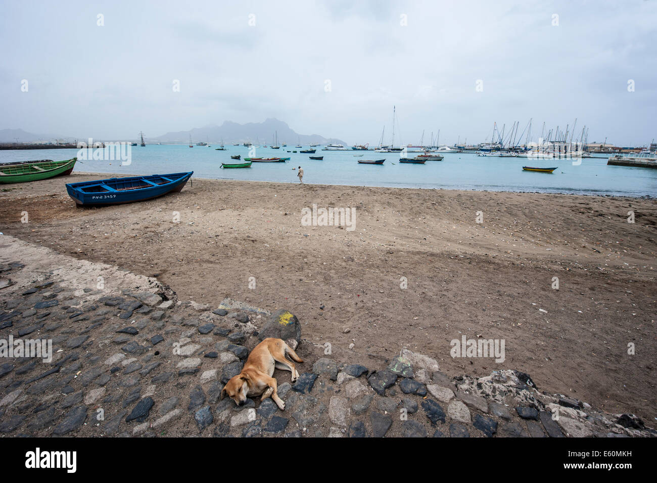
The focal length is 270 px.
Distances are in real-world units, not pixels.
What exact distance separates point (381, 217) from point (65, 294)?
11.4 m

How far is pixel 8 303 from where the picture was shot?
5141 mm

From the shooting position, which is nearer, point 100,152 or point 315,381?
point 315,381

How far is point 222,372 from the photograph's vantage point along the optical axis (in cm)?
375

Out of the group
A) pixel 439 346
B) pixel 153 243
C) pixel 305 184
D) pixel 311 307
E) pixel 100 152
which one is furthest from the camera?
pixel 100 152

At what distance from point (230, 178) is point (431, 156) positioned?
202 feet

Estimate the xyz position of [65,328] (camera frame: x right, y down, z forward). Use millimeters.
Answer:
(-4498, 1489, 4547)

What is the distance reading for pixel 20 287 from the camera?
571 centimetres

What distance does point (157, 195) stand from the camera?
50.6ft

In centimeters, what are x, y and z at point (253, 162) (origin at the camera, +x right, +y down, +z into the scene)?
(-1459, -1533, 5159)

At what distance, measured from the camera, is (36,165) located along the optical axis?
82.0 ft

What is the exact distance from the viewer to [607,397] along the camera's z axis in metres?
3.86

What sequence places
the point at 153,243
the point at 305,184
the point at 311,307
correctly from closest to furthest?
the point at 311,307 < the point at 153,243 < the point at 305,184

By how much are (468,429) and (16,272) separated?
969cm

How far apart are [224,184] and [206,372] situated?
19.5 m

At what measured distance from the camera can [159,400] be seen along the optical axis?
327 cm

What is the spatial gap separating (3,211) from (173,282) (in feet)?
43.6

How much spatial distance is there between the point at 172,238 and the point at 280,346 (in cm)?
755

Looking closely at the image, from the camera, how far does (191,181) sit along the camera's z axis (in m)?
20.0

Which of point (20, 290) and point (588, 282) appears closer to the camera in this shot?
point (20, 290)

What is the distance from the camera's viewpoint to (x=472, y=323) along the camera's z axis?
545 cm

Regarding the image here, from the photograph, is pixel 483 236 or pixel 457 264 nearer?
pixel 457 264
